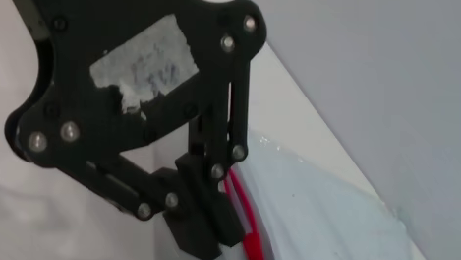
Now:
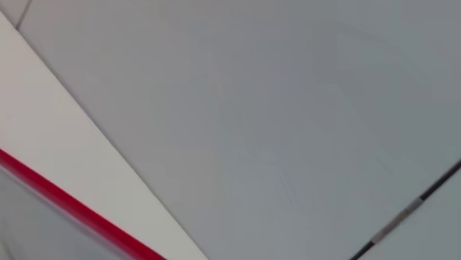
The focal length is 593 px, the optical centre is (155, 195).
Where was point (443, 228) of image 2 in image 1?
out of view
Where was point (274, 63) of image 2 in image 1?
out of view
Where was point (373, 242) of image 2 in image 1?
out of view
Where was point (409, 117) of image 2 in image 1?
out of view
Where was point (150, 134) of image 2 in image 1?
[346, 80]
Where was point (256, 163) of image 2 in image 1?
out of view
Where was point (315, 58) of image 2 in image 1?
out of view
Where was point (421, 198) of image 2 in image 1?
out of view
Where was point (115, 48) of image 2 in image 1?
out of view
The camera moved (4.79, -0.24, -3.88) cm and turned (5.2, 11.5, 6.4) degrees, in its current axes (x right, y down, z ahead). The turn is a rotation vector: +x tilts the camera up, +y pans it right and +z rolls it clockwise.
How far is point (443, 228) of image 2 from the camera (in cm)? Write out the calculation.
Same point in image 1: out of view, so can't triangulate
Depth by eye ~ 37.5 cm
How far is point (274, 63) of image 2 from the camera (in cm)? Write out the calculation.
Same point in image 1: out of view, so can't triangulate
Depth by eye ~ 43.8 cm
